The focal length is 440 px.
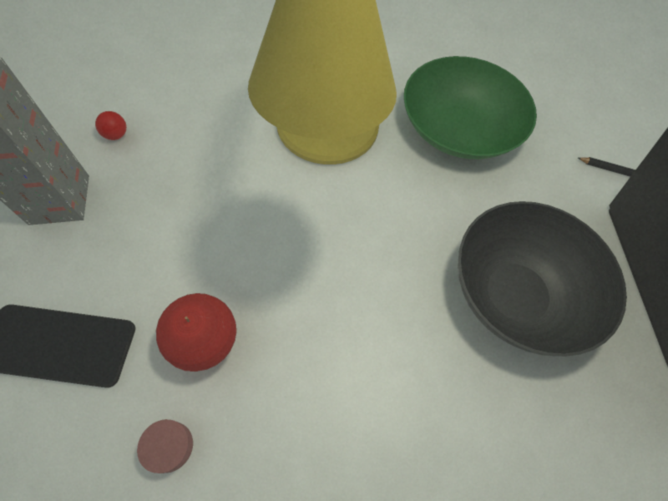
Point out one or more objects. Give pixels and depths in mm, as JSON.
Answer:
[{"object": "bowl", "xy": [541, 279], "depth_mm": 564}, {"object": "cylinder", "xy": [164, 447], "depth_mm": 437}, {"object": "ball", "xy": [110, 125], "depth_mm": 601}, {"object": "phone", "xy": [63, 346], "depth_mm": 490}]

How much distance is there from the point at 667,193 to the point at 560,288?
0.155 m

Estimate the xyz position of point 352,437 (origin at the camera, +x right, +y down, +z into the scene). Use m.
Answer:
(0.020, 0.201, 0.471)

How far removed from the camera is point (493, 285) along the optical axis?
1.825ft

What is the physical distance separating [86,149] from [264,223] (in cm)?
28.3

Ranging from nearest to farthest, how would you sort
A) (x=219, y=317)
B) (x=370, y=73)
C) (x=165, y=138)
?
(x=370, y=73) → (x=219, y=317) → (x=165, y=138)

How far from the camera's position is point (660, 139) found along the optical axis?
19.23 inches

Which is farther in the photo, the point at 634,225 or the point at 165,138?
the point at 165,138

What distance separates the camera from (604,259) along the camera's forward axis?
523 mm

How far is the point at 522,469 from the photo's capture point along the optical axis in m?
0.466

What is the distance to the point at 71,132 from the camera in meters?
0.635

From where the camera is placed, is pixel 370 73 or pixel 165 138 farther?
pixel 165 138

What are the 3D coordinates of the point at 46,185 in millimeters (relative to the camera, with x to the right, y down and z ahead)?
(-328, -74, 500)

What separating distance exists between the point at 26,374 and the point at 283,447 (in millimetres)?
290

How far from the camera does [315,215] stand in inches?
23.38

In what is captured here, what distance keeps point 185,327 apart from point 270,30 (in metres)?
0.291

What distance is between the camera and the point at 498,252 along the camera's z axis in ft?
1.878

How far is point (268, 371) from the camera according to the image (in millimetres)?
497
